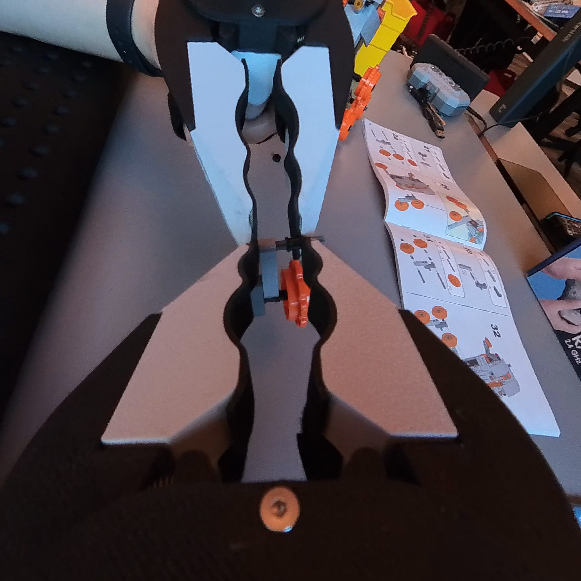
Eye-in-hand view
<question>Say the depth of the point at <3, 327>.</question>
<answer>Looks like 153 mm.</answer>
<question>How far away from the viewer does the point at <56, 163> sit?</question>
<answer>Roughly 205 mm from the viewpoint.</answer>
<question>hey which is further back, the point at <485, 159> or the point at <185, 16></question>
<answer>That would be the point at <485, 159>.</answer>
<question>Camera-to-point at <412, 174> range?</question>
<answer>395 mm or so.</answer>
